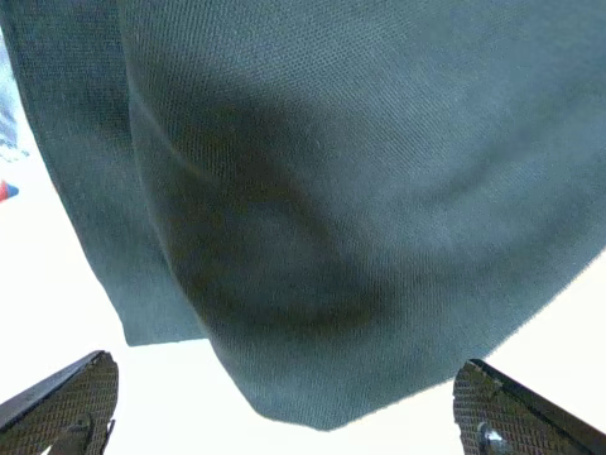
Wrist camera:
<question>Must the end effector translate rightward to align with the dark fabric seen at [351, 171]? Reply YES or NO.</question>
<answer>YES</answer>
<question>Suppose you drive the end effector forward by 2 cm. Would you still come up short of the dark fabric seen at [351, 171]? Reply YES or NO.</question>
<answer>YES</answer>
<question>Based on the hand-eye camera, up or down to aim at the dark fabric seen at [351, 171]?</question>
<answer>That's a move up.</answer>
